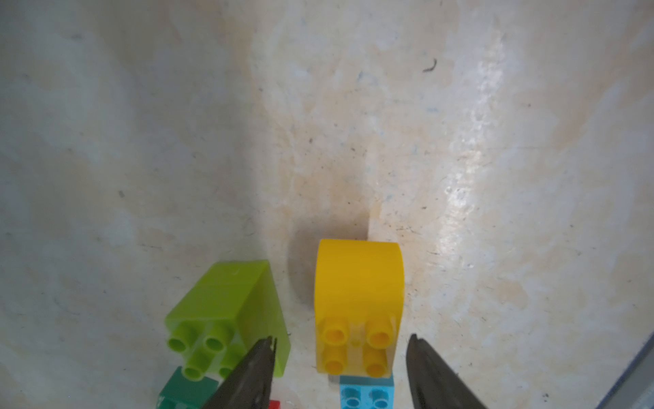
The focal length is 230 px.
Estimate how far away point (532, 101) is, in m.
0.084
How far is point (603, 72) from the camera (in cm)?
7.9
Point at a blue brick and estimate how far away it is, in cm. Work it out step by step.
Pixel: (366, 395)
Opposite edges: (339, 393), (394, 391)
Apparent size = sqrt((394 - 339)**2 + (393 - 391)**2) = 55 px
Real size ~ 3.1 cm
Distance from the camera = focal length * real size / apparent size = 230 * 3.1 / 55 = 13.0 cm
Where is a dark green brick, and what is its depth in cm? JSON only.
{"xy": [184, 391], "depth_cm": 15.5}
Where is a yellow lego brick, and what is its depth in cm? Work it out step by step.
Pixel: (357, 304)
Opposite edges: (314, 305), (402, 311)
Apparent size = sqrt((402 - 314)**2 + (311 - 305)**2) = 88 px
Real size ~ 3.1 cm
Distance from the camera = focal length * real size / apparent size = 230 * 3.1 / 88 = 8.1 cm
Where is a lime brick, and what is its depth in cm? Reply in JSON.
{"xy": [226, 311], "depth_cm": 9.2}
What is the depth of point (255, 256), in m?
0.120
